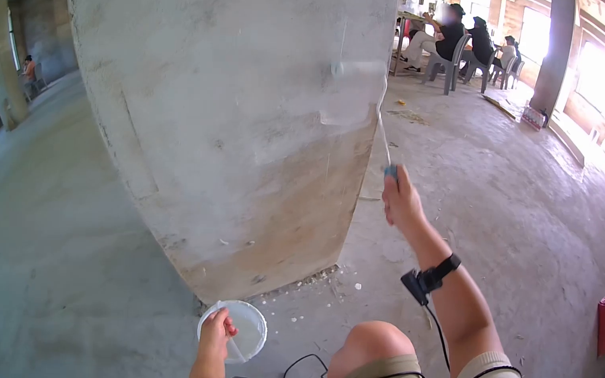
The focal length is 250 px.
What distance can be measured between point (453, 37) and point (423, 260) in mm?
3093

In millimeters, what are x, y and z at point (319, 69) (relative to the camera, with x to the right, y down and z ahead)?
(28, -186, 351)

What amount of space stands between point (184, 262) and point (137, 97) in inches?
15.59

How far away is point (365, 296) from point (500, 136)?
7.608 ft

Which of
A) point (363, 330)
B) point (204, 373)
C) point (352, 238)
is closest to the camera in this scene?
point (204, 373)

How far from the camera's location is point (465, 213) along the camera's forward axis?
1.087 meters

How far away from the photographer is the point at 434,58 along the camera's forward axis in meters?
2.456

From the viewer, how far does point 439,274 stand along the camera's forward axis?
324mm

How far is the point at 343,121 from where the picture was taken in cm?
44.5

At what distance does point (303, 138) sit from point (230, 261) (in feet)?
1.187

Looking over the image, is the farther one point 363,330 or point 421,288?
point 363,330

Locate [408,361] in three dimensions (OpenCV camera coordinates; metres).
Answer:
(0.199, 0.319, 0.337)

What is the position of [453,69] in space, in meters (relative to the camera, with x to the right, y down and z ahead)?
(1.960, -1.485, 2.409)

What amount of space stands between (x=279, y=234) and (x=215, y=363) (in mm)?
346

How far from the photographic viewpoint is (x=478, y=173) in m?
1.414

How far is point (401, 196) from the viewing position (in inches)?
14.90

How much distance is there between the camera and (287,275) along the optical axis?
2.572ft

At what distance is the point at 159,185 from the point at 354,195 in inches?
18.36

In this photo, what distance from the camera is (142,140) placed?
0.290 m

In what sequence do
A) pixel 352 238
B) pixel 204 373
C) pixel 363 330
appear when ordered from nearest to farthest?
pixel 204 373
pixel 363 330
pixel 352 238

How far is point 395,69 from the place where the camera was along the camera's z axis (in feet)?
9.061

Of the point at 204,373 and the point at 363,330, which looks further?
the point at 363,330
